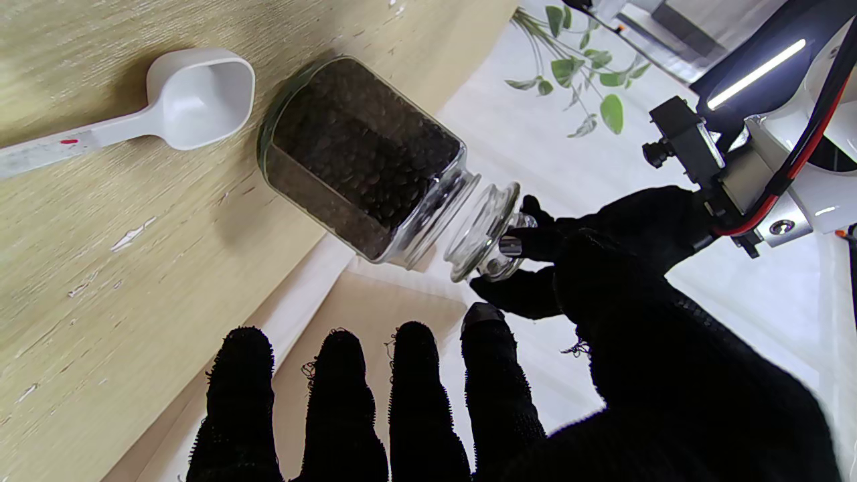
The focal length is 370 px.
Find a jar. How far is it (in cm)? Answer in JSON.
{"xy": [361, 159], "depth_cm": 23.9}
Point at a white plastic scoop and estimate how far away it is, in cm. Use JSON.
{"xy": [201, 79], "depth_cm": 15.6}
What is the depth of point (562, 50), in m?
0.987
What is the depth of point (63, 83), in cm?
12.3
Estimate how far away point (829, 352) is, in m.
0.811
